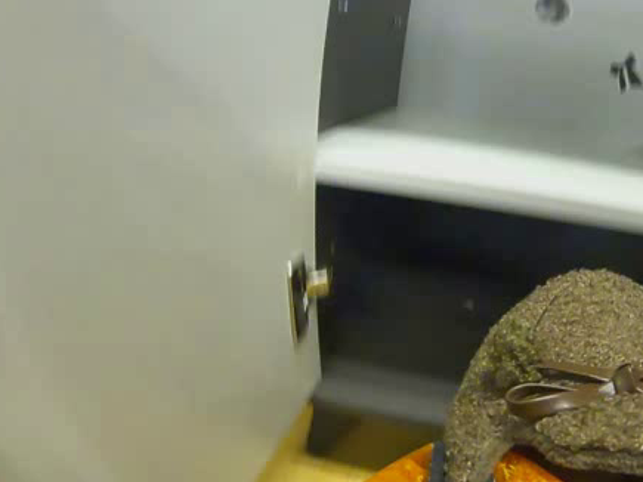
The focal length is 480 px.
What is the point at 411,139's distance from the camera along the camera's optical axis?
14.74 inches

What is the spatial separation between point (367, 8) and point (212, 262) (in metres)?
0.29

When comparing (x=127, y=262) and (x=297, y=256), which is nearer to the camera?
(x=127, y=262)

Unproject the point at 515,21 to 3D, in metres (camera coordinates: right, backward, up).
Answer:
(0.204, -0.460, 0.293)

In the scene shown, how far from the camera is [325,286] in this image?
0.33 meters

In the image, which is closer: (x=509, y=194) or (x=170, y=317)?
(x=170, y=317)

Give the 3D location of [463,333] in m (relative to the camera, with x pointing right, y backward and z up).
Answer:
(0.128, -0.414, -0.098)

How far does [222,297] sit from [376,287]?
288mm

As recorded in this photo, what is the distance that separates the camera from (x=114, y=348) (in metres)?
0.17

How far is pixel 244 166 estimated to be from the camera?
231mm

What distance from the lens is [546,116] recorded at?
0.49m

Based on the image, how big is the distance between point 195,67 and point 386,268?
39.7cm

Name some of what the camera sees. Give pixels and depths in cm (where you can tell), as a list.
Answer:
- cabinet shelf (494, 178): 26.6 cm
- dark brown bow (620, 380)
- cabinet doors (95, 192): 15.1 cm

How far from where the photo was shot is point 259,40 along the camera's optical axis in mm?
213

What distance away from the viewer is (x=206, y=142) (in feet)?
0.66

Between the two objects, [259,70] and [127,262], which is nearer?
[127,262]

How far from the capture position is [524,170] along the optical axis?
29.4 cm

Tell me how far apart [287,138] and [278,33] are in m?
0.07
